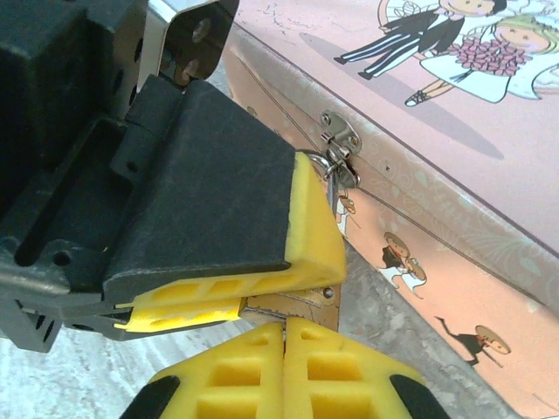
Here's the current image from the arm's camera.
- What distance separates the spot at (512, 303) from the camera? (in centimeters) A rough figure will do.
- 10 cm
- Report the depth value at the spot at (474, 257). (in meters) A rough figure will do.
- 0.11 m
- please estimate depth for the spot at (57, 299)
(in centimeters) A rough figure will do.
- 6 cm
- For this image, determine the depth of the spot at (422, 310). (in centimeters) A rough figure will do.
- 16 cm
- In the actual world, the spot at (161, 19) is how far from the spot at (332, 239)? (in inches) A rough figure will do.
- 4 in
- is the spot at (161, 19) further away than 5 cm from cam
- yes
